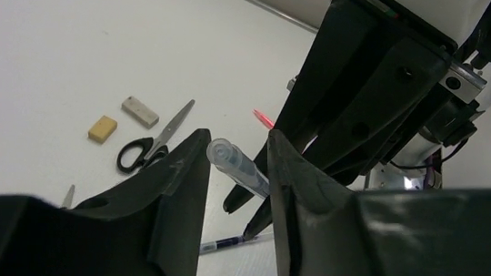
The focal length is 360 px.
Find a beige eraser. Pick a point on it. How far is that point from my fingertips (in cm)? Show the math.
Where the fingertips would meet: at (237, 135), depth ~ 14.9 cm
Beige eraser: at (105, 127), depth ~ 46.0 cm
Ahead = object depth - fingertip depth = 46.0 - 14.9 = 31.1 cm
Right of the fingertips ~ -18.5 cm
Down from the fingertips ~ 2.4 cm
Straight-line distance = sqrt(ahead**2 + right**2 + down**2) = sqrt(31.1**2 + (-18.5)**2 + 2.4**2) = 36.3 cm
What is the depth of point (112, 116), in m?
0.487
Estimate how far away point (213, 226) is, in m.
0.429
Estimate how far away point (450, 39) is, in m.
0.152
